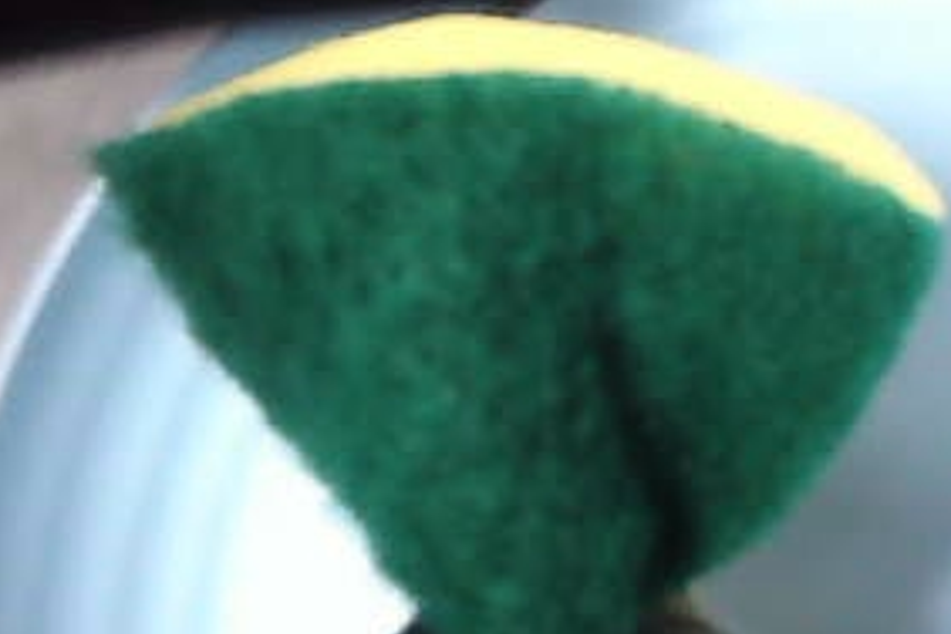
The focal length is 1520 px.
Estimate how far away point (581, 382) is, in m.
0.102
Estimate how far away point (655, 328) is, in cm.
10.3
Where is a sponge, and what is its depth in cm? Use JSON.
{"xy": [564, 291], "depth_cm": 10.0}
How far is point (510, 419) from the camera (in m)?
0.100
